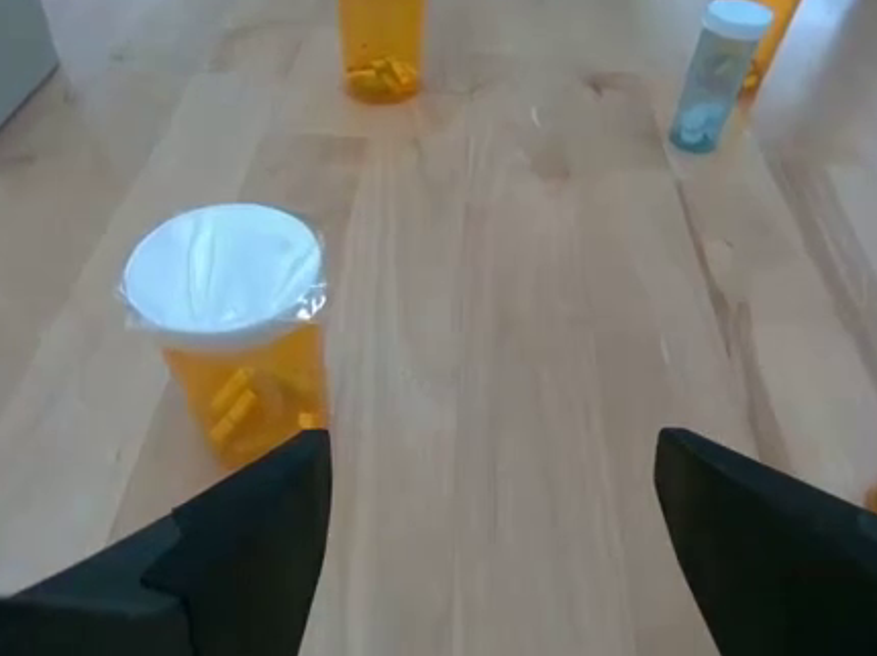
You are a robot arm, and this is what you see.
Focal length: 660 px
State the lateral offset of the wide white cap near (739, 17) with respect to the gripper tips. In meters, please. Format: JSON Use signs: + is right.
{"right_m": 0.112}
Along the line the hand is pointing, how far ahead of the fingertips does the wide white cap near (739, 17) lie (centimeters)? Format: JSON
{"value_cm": 20.2}
